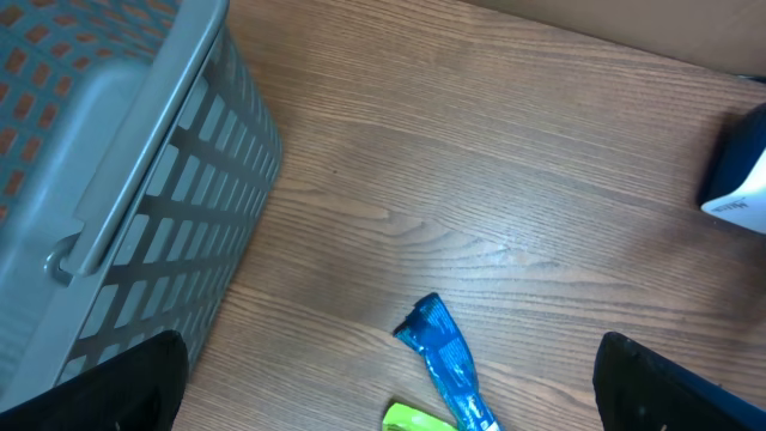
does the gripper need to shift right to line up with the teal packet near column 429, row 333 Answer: Yes
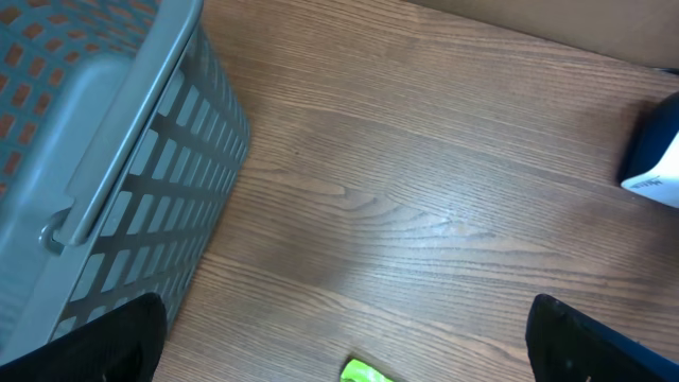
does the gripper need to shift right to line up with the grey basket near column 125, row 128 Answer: No
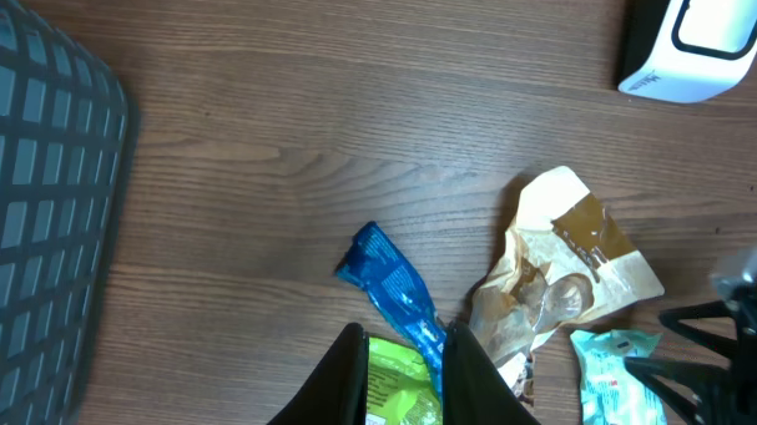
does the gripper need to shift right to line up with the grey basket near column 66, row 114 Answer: No
